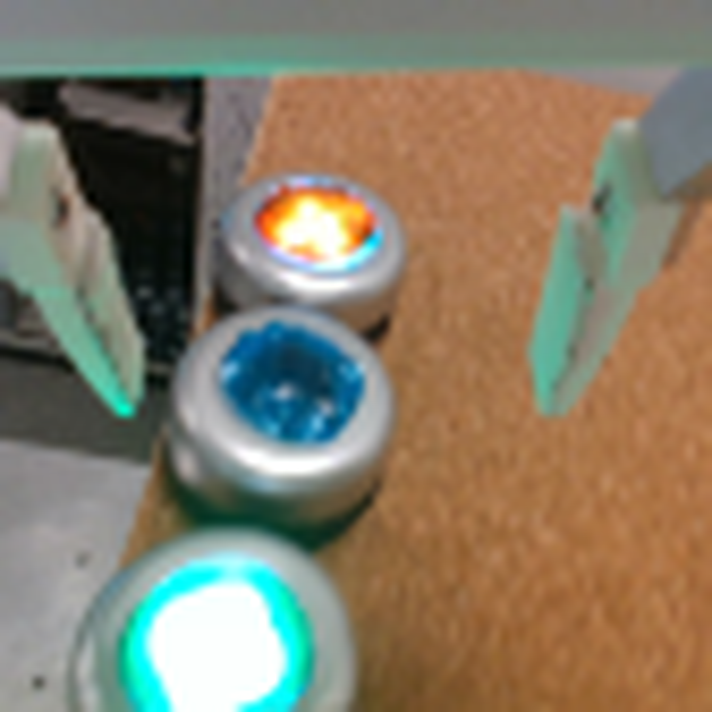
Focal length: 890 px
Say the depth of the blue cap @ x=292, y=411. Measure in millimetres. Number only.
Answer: 254
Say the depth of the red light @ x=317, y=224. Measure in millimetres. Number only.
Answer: 310
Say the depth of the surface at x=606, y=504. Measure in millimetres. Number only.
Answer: 307
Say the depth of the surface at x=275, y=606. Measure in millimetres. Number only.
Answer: 231
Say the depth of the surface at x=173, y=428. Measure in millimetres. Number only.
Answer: 257
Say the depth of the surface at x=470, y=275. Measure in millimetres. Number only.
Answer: 373
